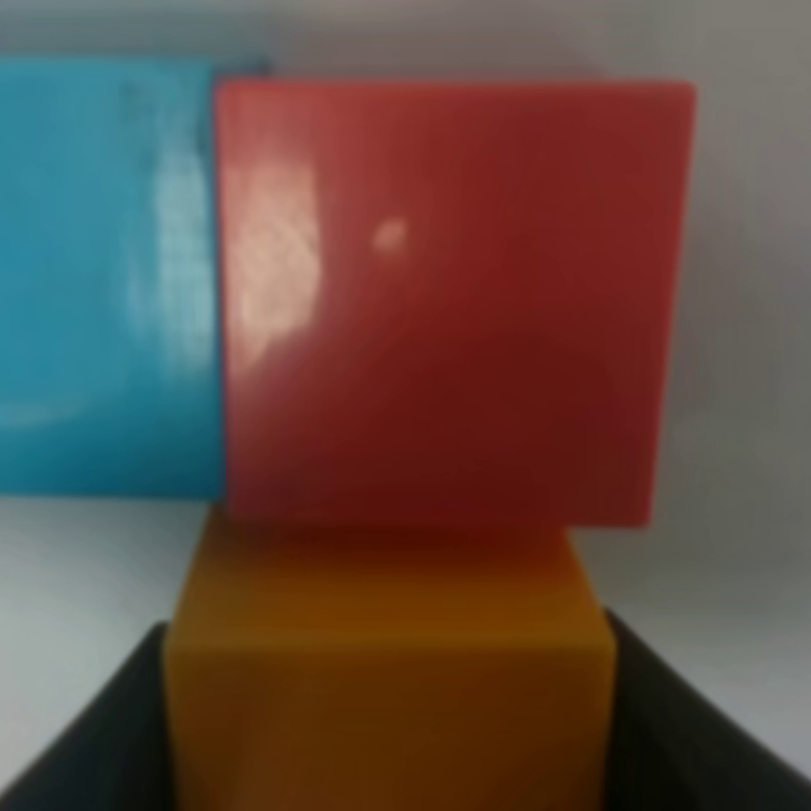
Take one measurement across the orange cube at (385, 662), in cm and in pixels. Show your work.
Real size ≈ 4.8 cm
Endpoints: (164, 662), (614, 662)
Apparent size = 614 − 164 = 450 px
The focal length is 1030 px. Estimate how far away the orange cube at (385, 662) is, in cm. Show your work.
Distance from the camera = focal length × real size ÷ apparent size = 1030 × 4.8 ÷ 450 = 11.0 cm
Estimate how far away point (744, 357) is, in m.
0.139
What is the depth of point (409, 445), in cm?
10.7
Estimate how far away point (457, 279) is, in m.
0.102
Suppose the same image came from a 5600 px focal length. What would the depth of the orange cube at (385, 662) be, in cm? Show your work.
Distance from the camera = focal length × real size ÷ apparent size = 5600 × 4.8 ÷ 450 = 59.7 cm
